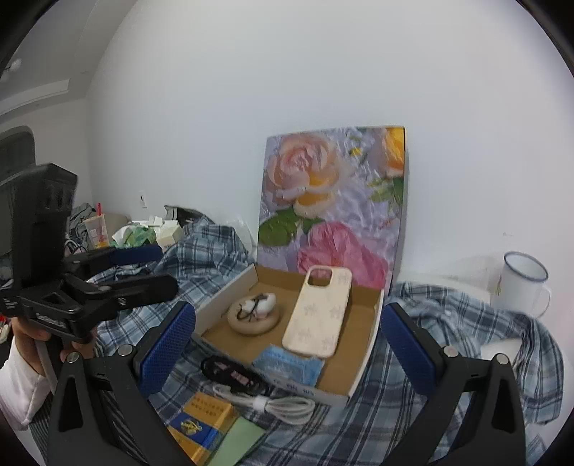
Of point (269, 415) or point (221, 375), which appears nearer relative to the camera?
point (269, 415)

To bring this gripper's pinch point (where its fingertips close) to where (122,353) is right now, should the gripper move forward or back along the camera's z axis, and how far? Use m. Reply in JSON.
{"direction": "back", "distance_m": 0.072}

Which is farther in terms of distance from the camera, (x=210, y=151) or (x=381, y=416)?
(x=210, y=151)

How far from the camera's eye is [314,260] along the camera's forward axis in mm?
420

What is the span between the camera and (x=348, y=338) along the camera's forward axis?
0.278 m

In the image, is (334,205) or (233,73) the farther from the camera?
(233,73)

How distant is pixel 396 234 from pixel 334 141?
0.202m

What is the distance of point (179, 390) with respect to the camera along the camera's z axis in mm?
208

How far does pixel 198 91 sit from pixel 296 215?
0.526 m

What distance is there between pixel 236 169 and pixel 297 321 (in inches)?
17.34

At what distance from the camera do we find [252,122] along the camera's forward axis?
496mm

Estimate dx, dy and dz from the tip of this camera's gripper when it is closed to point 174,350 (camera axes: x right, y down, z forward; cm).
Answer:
(-5.1, 1.3, -5.0)

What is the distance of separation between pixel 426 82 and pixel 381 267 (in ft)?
1.189

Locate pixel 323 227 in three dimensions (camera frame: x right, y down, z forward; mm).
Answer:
(68, -23, 404)

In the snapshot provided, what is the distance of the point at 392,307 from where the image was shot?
0.327 ft

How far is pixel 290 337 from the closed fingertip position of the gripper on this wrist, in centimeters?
17.8

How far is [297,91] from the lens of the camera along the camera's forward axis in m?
0.409

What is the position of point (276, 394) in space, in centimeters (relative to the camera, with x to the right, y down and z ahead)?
(-1.2, 18.0, 21.2)

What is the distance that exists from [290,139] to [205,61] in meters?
0.447

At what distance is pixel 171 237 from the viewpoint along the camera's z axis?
0.519 m

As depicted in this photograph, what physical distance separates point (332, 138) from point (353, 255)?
0.717ft

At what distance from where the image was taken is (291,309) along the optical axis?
347 millimetres

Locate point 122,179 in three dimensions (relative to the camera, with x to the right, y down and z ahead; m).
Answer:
(-1.022, -0.378, 1.058)

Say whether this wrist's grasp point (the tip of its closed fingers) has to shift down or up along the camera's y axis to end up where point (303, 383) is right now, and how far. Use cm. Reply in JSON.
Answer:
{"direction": "down", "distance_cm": 11.9}

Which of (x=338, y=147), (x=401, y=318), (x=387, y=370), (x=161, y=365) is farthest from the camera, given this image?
(x=338, y=147)

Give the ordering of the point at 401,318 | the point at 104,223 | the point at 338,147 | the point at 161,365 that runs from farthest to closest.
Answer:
1. the point at 104,223
2. the point at 338,147
3. the point at 401,318
4. the point at 161,365

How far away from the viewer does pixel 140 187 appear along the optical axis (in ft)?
3.082
